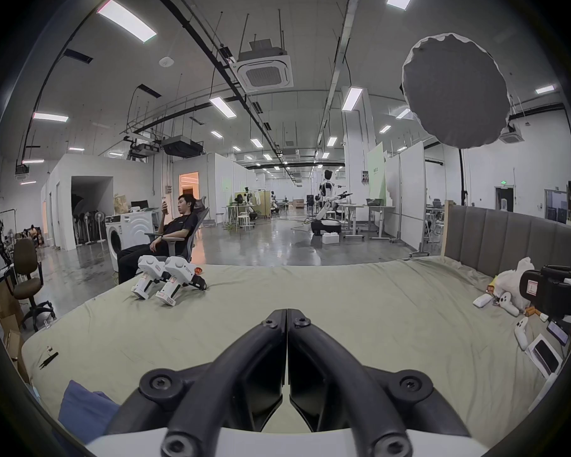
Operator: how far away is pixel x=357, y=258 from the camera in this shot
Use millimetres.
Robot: Its depth is about 2460 millimetres.
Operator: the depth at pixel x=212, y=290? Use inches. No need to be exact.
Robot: Roughly 28 inches.
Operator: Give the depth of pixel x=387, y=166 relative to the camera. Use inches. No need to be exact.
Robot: About 138 inches from the camera.
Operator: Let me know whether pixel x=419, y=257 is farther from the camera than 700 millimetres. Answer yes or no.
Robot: yes
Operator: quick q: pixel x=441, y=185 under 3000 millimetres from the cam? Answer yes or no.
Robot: no
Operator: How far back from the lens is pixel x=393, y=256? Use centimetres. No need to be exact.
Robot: It's 237 centimetres away.
